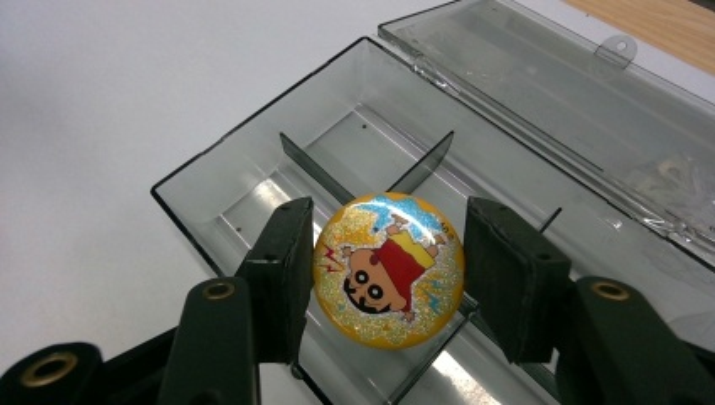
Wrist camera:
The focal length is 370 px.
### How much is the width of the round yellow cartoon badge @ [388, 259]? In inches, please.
1.5

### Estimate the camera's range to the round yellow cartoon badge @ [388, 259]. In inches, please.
3.5

